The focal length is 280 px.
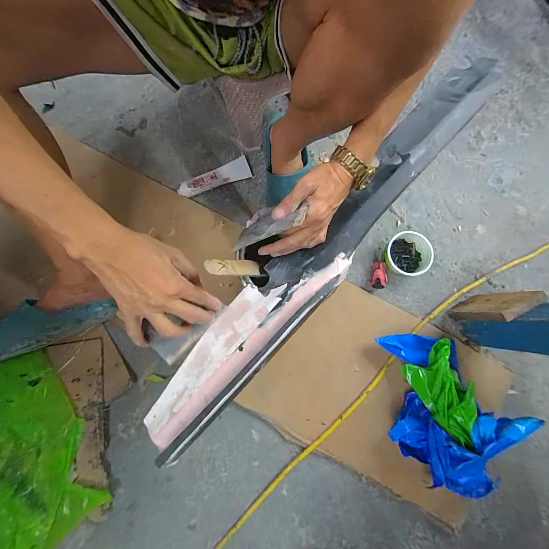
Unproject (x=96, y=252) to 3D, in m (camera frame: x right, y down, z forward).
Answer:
(-0.183, -0.024, 0.293)

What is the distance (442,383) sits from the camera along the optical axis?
0.477 meters

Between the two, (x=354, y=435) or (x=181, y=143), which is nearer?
(x=354, y=435)

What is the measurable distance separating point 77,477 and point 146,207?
546mm

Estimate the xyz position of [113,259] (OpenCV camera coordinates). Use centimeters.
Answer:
(-17.0, -1.7, 29.9)

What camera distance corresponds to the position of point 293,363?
1.908 feet

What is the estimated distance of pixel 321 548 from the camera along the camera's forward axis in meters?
0.530

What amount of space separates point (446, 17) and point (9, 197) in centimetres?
38.4

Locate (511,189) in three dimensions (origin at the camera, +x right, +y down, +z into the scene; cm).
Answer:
(56.6, -20.5, 65.0)

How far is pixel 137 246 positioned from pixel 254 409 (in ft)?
1.343

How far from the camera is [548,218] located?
644 millimetres

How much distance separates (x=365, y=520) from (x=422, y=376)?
0.296 m

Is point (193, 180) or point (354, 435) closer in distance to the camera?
point (354, 435)

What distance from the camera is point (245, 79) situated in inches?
19.30

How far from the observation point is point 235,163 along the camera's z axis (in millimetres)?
640

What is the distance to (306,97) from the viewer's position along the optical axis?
33.9cm

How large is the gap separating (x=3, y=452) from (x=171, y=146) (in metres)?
0.705

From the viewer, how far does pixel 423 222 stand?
2.098 ft

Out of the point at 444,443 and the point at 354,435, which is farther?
the point at 354,435

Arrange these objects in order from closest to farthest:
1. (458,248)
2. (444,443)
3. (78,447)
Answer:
(444,443), (78,447), (458,248)

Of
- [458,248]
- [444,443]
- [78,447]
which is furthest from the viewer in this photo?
[458,248]

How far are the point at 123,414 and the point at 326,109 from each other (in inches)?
25.58

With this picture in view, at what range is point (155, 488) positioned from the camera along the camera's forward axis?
1.824 ft
